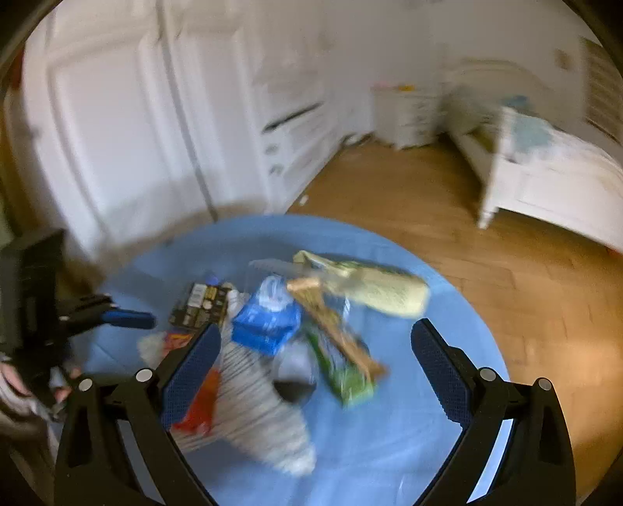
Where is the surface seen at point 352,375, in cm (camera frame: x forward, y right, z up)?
(17.2, 3.2, -9.1)

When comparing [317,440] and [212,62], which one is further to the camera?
[212,62]

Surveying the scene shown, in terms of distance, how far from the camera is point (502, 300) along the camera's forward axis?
0.82 m

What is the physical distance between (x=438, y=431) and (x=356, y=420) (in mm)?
71

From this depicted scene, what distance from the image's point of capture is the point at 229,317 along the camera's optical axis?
0.802ft

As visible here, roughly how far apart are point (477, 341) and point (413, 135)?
2.48 metres

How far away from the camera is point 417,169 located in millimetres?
1781

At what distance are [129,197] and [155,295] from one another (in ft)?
1.34

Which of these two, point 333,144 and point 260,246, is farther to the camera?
point 333,144

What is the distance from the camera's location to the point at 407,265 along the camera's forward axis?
0.26 meters

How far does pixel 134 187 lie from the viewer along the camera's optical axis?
1.640ft

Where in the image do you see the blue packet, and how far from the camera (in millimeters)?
(267, 325), 205 millimeters

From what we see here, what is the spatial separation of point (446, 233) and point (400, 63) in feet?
7.13

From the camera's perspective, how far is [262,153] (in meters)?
1.03

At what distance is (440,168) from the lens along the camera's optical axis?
177.1 cm

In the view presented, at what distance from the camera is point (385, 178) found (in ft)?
5.58

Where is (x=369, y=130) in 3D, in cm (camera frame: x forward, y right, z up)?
(234.7, 63.0, 142.2)

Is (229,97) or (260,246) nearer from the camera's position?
(260,246)
